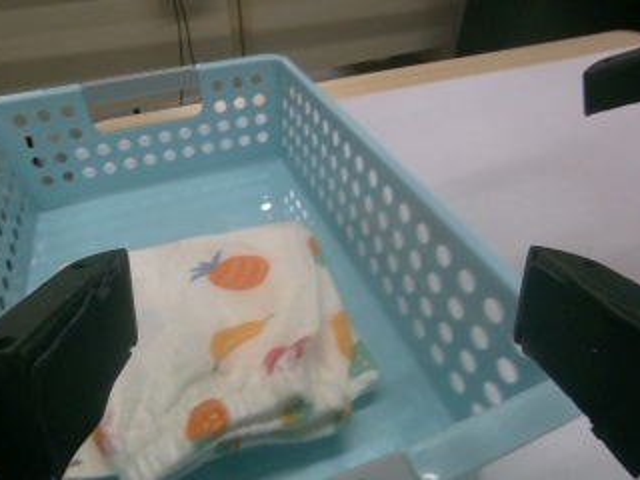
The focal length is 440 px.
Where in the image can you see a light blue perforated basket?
[149, 121]

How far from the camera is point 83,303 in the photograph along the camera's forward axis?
0.072 meters

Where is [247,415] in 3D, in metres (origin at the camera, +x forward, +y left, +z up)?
(0.158, 0.027, -0.065)

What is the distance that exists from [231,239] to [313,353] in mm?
97

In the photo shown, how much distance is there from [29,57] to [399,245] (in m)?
1.362

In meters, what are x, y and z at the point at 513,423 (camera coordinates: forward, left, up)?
(0.115, -0.049, -0.047)

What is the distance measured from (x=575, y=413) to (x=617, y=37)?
0.755 metres

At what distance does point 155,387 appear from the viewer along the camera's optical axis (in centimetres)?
17.7

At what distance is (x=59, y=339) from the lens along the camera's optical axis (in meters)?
0.064

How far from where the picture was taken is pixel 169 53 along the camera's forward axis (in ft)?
4.330

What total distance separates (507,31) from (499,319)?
1610 mm

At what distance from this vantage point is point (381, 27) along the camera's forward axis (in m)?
1.668

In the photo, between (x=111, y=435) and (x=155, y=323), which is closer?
(x=111, y=435)

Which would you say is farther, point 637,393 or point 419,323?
point 419,323

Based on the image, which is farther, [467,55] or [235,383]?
[467,55]

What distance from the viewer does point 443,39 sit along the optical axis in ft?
6.025

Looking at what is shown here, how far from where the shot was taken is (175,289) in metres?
0.233

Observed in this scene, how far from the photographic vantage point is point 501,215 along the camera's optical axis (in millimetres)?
317
